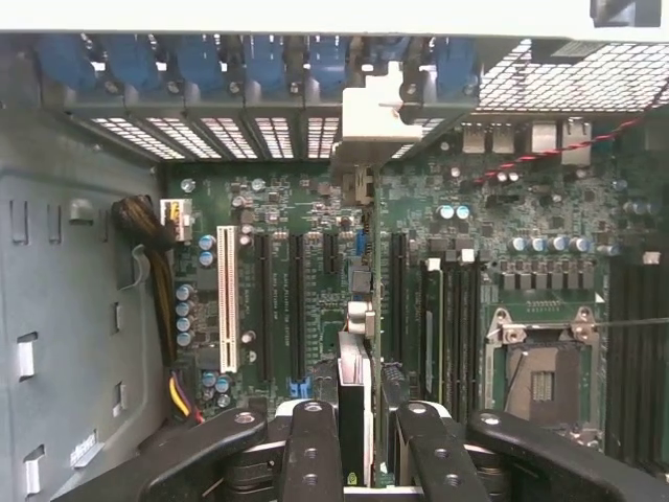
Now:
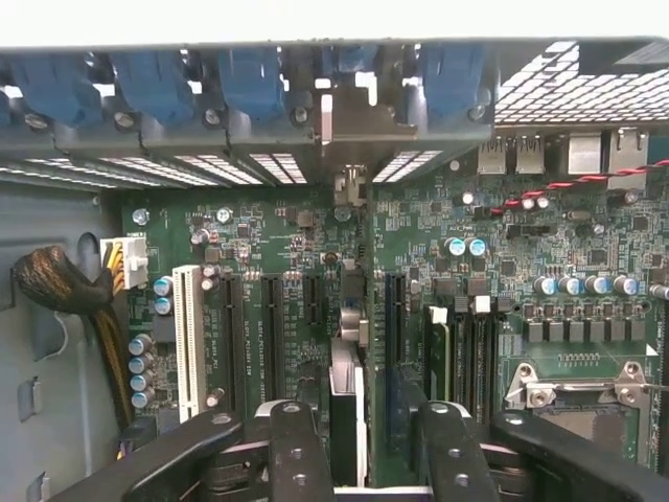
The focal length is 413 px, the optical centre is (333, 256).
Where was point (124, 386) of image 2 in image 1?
[170, 328]
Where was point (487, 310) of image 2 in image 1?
[471, 260]
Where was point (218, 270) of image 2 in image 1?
[252, 230]
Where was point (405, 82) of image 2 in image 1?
[421, 68]
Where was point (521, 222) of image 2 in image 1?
[496, 193]
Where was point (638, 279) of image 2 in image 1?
[588, 241]
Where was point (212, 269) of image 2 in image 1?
[249, 228]
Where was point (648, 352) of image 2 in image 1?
[597, 300]
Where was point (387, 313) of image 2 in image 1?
[391, 265]
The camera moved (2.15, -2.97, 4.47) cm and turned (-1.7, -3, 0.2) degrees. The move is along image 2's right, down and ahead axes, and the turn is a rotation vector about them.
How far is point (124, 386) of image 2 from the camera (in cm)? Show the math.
Match in image 1: (170, 328)
Lens distortion: small
Without the rotation = (170, 328) rotated by (1.7, 3, -0.2) degrees = (195, 315)
Disparity in x = 195 - 124 = 71 px
Pixels from centre = 195 - 333 = -138 px
Depth = (focal length * move right - pixels from centre * move ahead) / disparity = (413 * 2.15 - (-138) * 4.47) / 71 = (887.95 - (-616.86)) / 71 = 1504.81 / 71 = 21.2 cm
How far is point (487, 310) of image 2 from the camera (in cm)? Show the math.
Match in image 1: (471, 260)
Lens distortion: small
Without the rotation = (471, 260) rotated by (1.7, 3, -0.2) degrees = (496, 247)
Disparity in y = 247 - 310 = -63 px
Pixels from centre = 247 - 256 = -9 px
Depth = (focal length * move down - pixels from centre * move ahead) / disparity = (413 * (-2.97) - (-9) * 4.47) / (-63) = (-1226.61 - (-40.23)) / (-63) = -1186.38 / (-63) = 18.8 cm
